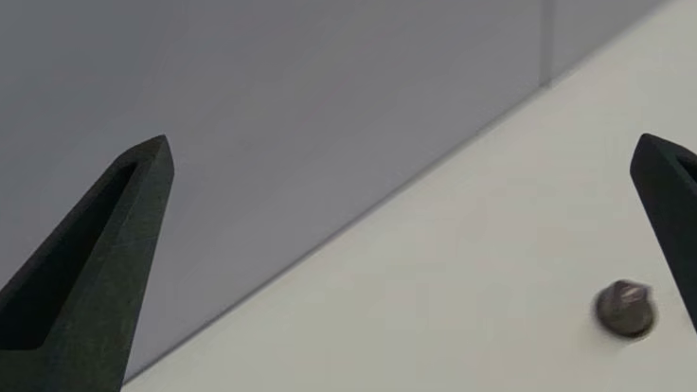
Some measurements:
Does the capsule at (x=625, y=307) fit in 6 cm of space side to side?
Yes
